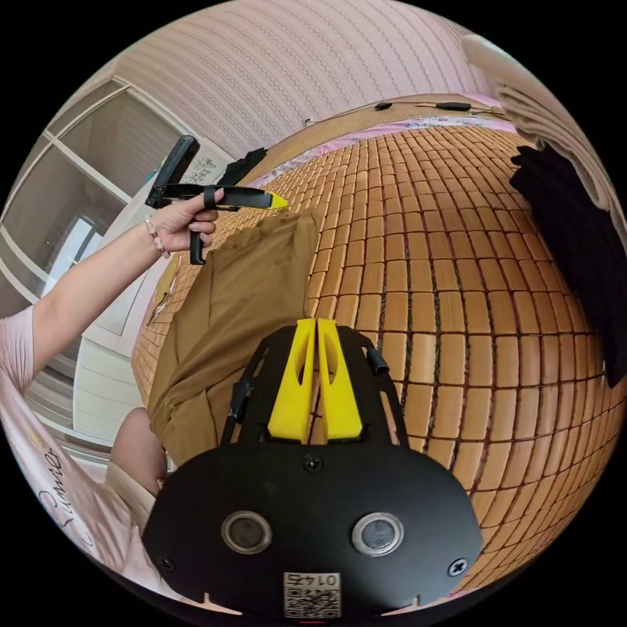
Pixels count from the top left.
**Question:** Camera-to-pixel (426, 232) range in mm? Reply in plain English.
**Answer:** About 162 millimetres from the camera.

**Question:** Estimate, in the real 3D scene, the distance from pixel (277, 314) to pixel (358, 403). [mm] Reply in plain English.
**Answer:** That's roughly 166 millimetres.

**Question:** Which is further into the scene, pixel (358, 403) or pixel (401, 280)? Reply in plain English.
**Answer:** My answer is pixel (401, 280).

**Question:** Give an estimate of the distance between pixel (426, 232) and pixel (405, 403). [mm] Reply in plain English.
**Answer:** Looks like 169 millimetres.

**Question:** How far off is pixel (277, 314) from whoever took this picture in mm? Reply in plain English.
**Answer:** It's 215 millimetres away.

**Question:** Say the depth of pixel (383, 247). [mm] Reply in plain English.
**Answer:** I'd say 182 millimetres.

